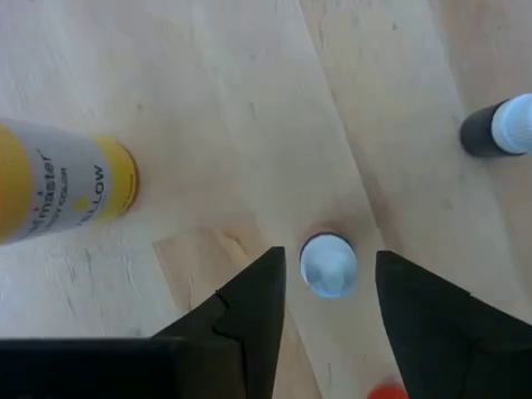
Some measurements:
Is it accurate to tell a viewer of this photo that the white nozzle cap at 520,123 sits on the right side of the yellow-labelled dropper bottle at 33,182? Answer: yes
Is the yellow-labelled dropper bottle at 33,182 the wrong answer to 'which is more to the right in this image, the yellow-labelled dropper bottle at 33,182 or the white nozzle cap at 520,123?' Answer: yes
